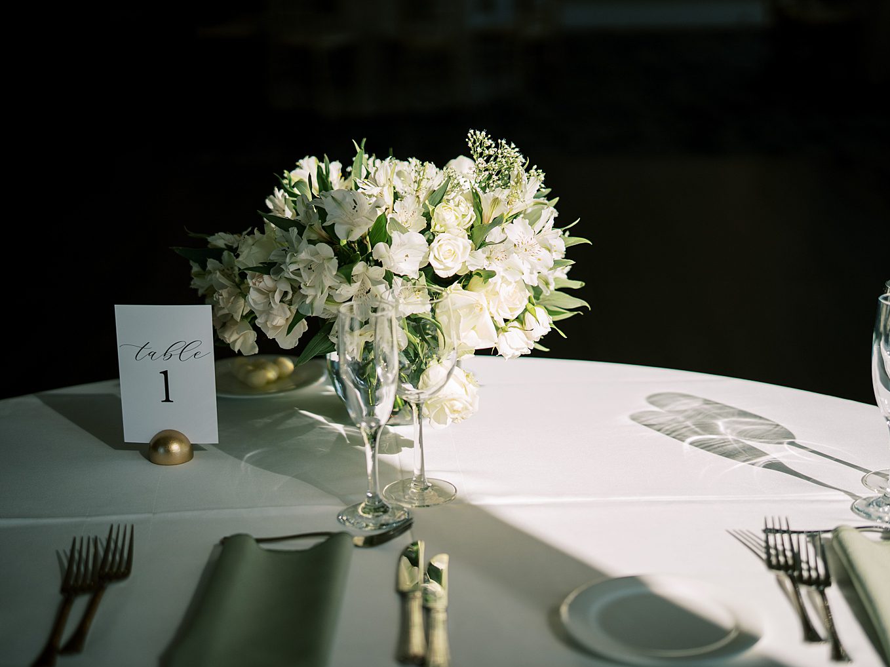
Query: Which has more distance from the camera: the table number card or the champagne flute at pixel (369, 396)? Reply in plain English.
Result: Comparing the champagne flute at pixel (369, 396) with the table number card, the object at greater depth is the table number card.
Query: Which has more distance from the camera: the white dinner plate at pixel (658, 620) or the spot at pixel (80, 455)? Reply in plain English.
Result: Comparing the spot at pixel (80, 455) with the white dinner plate at pixel (658, 620), the object at greater depth is the spot at pixel (80, 455).
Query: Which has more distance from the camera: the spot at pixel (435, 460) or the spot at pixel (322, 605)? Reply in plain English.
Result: Comparing the spot at pixel (322, 605) with the spot at pixel (435, 460), the object at greater depth is the spot at pixel (435, 460).
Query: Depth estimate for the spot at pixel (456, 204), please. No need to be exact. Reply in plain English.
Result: The distance between the lens and the spot at pixel (456, 204) is 1.6 m.
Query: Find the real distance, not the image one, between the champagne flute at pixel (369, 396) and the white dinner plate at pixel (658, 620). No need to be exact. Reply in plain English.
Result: As the crow flies, the champagne flute at pixel (369, 396) to the white dinner plate at pixel (658, 620) is 0.3 m.
